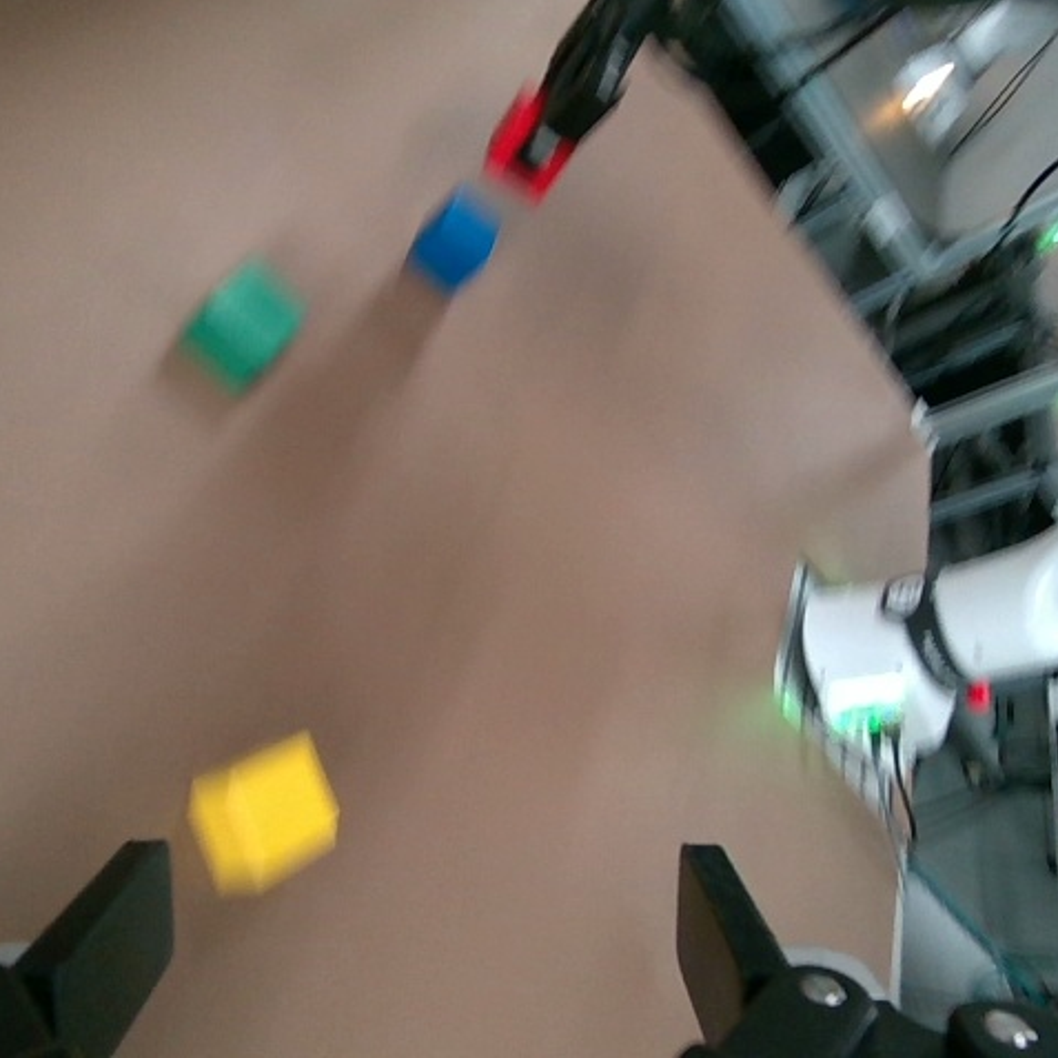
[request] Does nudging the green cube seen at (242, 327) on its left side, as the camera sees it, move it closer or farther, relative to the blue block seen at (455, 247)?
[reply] closer
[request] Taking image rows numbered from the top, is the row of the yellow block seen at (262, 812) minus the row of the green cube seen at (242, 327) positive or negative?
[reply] positive
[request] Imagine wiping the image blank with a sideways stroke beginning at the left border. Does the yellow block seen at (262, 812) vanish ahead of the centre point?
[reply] yes
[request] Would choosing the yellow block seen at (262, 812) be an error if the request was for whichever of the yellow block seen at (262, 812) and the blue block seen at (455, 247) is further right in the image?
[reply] yes
